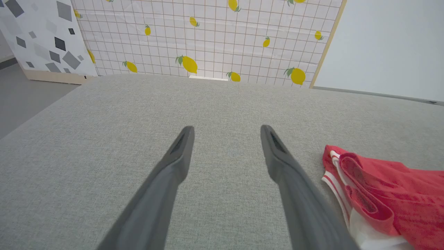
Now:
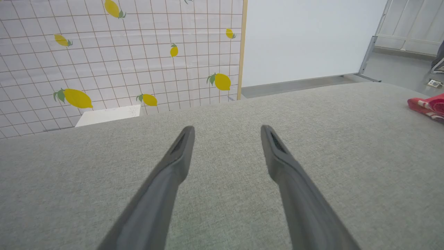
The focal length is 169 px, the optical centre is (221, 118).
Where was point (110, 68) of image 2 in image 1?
[217, 48]
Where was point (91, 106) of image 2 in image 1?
[195, 72]
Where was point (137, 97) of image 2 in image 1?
[227, 73]
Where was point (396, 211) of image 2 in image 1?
[391, 155]
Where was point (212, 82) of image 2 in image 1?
[288, 75]
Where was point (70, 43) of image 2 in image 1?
[198, 25]
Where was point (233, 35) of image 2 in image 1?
[321, 37]
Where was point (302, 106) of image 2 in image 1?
[361, 101]
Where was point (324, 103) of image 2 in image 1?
[380, 105]
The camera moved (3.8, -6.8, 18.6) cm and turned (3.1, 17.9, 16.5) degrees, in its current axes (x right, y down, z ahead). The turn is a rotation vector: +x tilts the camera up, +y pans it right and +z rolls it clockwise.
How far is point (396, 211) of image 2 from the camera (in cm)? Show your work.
In image 1: (391, 155)
Lens distortion: too large to triangulate
Depth by eye ≈ 12.7 cm
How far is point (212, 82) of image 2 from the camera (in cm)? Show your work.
In image 1: (288, 75)
Lens distortion: small
With the camera's turn undone = (288, 75) rotated by (-3.1, -17.9, -16.5) degrees = (220, 78)
Parallax in x = 220 - 212 = 8 px, too small to triangulate
Depth by eye ≈ 77.3 cm
